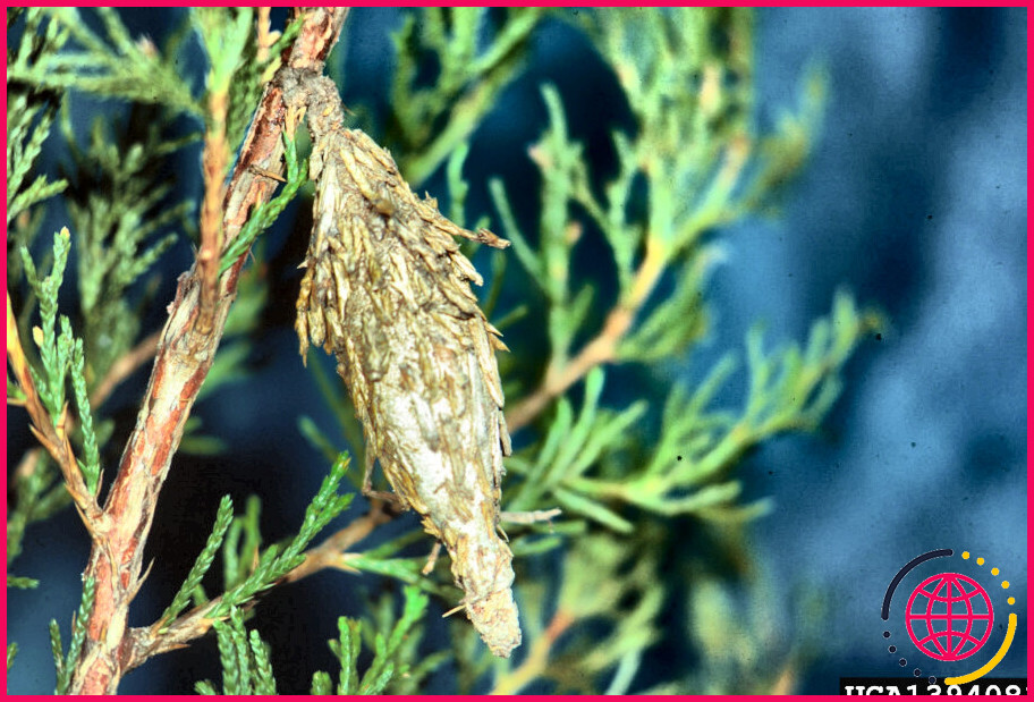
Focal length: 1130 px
### Tell me the distance from the viewpoint to the bare woody stem at <181, 382>. No need to be exact.
Around 84 mm.

### Find the depth of the spot at <1022, 223>. No need to be exact.
Around 108 mm.

### Need depth of the spot at <810, 440> from the camera. No need to be exact.
Around 109 mm.

### is the dried plant debris on bag behind the spot at <66, 141> depth-wise
True or false?
False.

### The dried plant debris on bag at <410, 348> and the bare woody stem at <181, 382>: distance? No need to be exact.
Around 18 mm.

